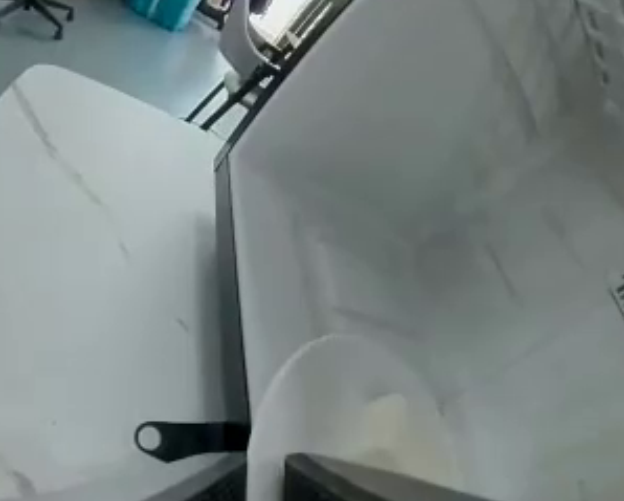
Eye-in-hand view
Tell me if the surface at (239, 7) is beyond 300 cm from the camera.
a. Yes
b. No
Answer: b. No
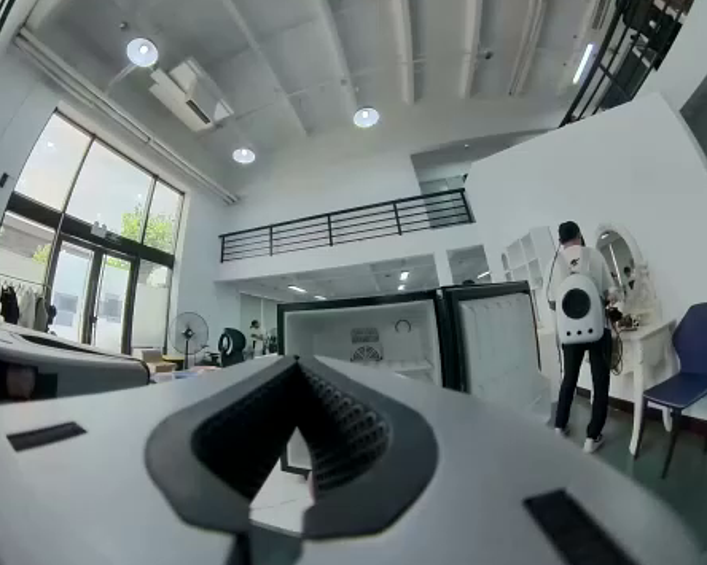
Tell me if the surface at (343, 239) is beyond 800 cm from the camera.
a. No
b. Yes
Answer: a. No
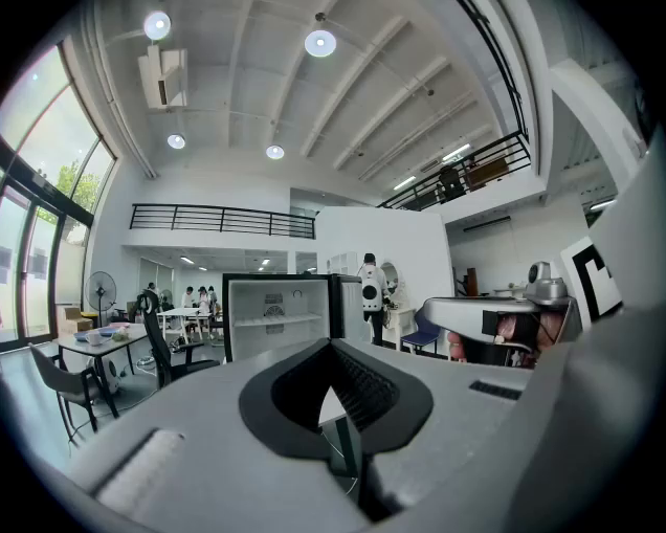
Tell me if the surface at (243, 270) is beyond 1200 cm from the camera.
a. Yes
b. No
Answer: b. No
